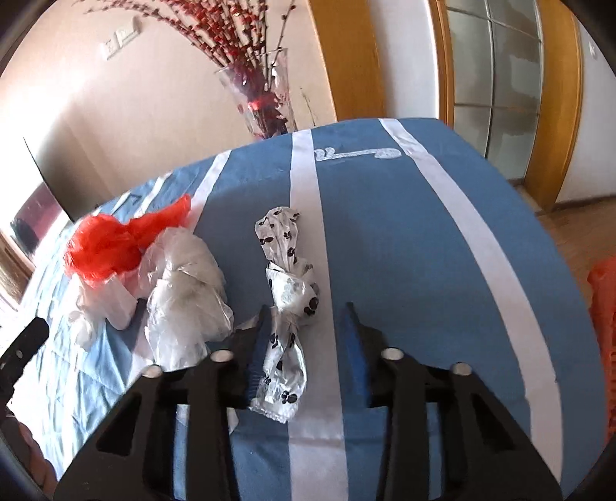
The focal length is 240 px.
Operator: Can you tell how far the crumpled red plastic bag @ (104, 246) is from the camera?
(a) 23.5 centimetres
(b) 15.0 centimetres
Robot: b
Operator: Who is nearer to the camera, the point at (273, 376) or the point at (138, 357)?
(a) the point at (273, 376)
(b) the point at (138, 357)
Robot: a
Operator: Which lies at a shorter distance from the camera: the point at (492, 263) or the point at (320, 414)?
(a) the point at (320, 414)
(b) the point at (492, 263)
Robot: a
Operator: Please tell me whether the point at (227, 124) or the point at (333, 205) is farther from the camera.
(a) the point at (227, 124)
(b) the point at (333, 205)
Robot: a
Operator: How far is the point at (231, 327) from me, looking through this camera?
(a) 12.9 centimetres
(b) 7.1 centimetres
(c) 2.2 centimetres
(d) 4.0 centimetres
Robot: a
Operator: Give the 3D distance separating the crumpled red plastic bag @ (104, 246) and the point at (138, 357).
(a) 15.3 centimetres
(b) 23.9 centimetres
(c) 6.3 centimetres
(d) 9.8 centimetres
Robot: d
Operator: Quick check: how far is the point at (227, 124) from the point at (492, 263)?
(a) 77.4 centimetres
(b) 132.6 centimetres
Robot: a
